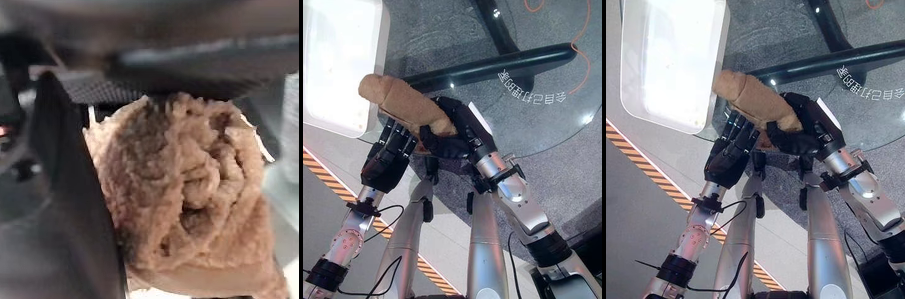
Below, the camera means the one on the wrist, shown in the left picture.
How far from the point at (x=1, y=296) is the point at (x=65, y=284) in mm? Roughly is fine.
15
Along the viewing direction, how far away is the point at (x=5, y=288) in mm? Roughly is fine.
63
Is the point at (x=16, y=278) nearer than 40 mm to the camera or not? True or false?
false
Find the depth of the point at (x=127, y=114). Measure in mm. Roughly is fine.
86
Distance between the point at (x=127, y=114) and the point at (x=183, y=38) please
Measure in mm. Roughly is fine.
37
Give the depth of the point at (x=183, y=38) relative to the camera. Measure in mm. Roughly is fine.
52
Does the point at (x=65, y=284) lie beyond 50 mm of the camera? True or false?
true
